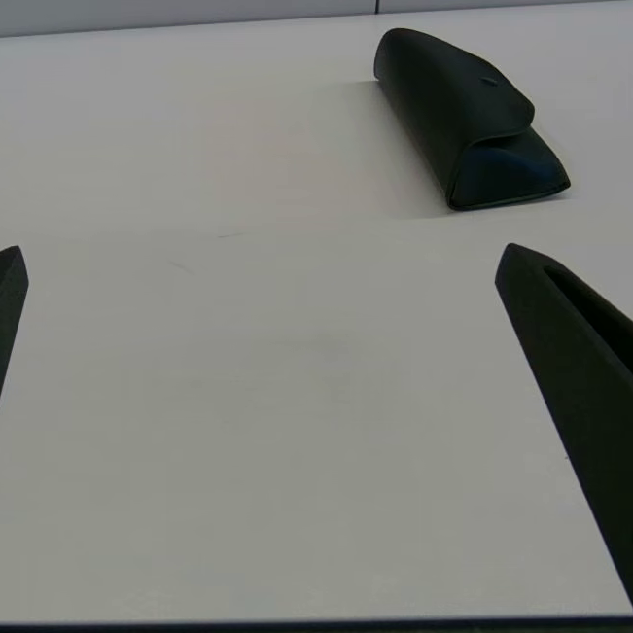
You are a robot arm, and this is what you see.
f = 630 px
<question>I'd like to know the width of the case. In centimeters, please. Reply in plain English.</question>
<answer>My estimate is 7 centimetres.</answer>
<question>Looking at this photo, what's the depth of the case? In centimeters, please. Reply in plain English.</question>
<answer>Estimated at 33 centimetres.</answer>
